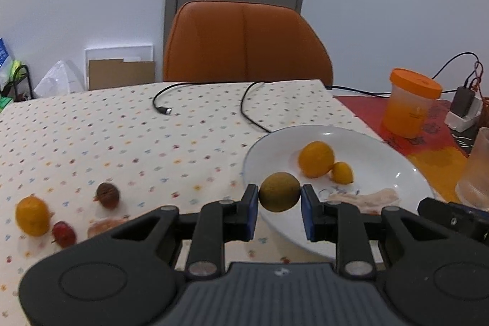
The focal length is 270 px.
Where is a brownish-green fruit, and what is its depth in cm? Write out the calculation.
Location: (280, 188)
Edge pixels: (277, 212), (281, 171)
Span in the image = √((281 - 277)² + (212 - 171)²) = 41 px
True span ≈ 2.2 cm
Depth = focal length × true span / span in the image = 270 × 2.2 / 41 = 14.5 cm
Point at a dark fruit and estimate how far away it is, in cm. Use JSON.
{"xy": [107, 193], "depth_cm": 20.8}
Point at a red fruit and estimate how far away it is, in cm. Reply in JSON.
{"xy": [64, 235], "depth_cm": 15.3}
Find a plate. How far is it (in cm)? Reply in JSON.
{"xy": [377, 167], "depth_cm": 31.8}
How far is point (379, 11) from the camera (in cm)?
105.8
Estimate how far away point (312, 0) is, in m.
1.55
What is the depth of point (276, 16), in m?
0.69
